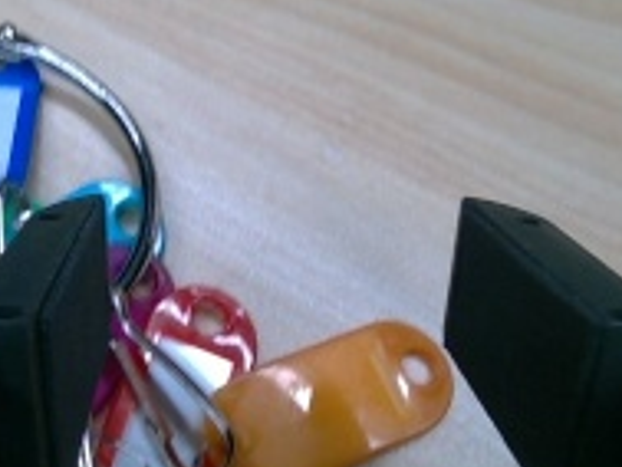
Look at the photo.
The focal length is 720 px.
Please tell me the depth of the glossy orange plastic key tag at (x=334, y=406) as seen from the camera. Estimated at 5.0 in.
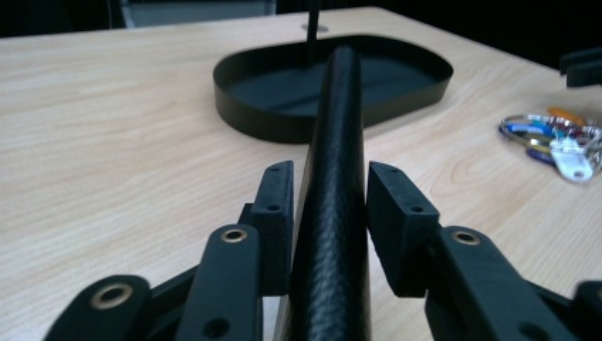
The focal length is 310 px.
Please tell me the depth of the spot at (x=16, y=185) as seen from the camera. Estimated at 8.0 in.
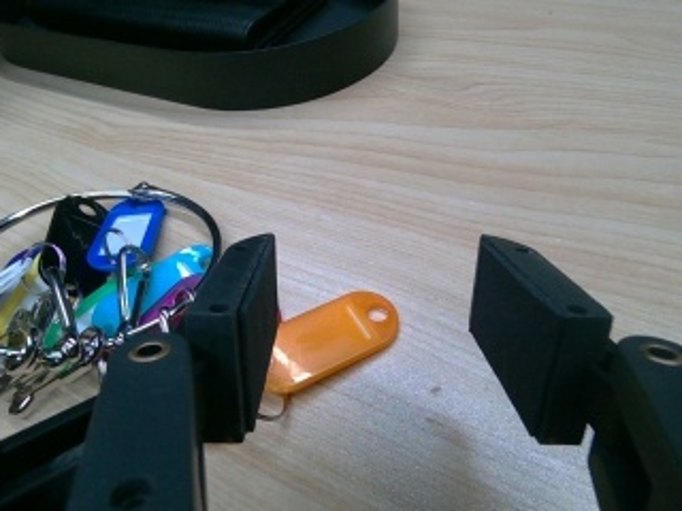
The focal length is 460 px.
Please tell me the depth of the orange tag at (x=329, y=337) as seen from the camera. Estimated at 5.4 in.
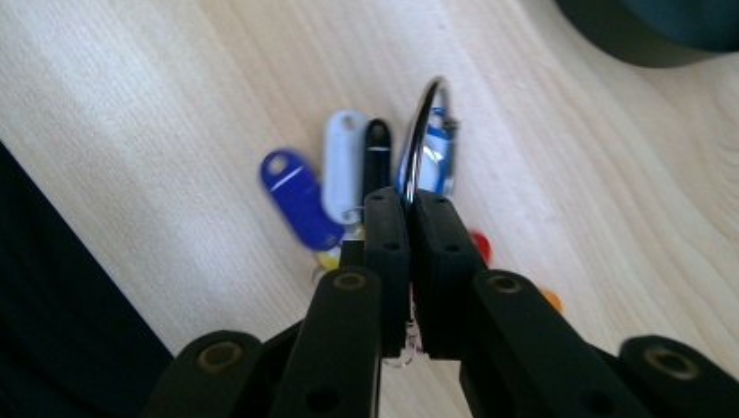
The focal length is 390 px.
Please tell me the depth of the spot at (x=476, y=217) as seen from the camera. Estimated at 7.3 in.
